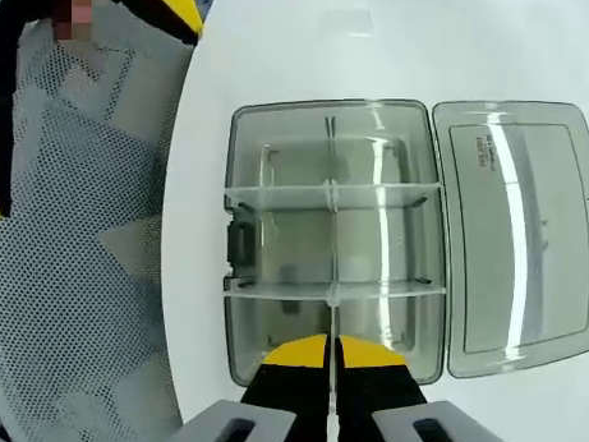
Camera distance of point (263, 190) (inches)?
That's 5.4 in.
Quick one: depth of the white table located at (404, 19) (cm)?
The depth is 19.8 cm.
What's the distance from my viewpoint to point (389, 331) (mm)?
Close to 162 mm.
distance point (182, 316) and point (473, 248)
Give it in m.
roughly 0.208 m
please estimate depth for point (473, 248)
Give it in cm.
Around 12.8 cm.
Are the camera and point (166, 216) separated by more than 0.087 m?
Yes
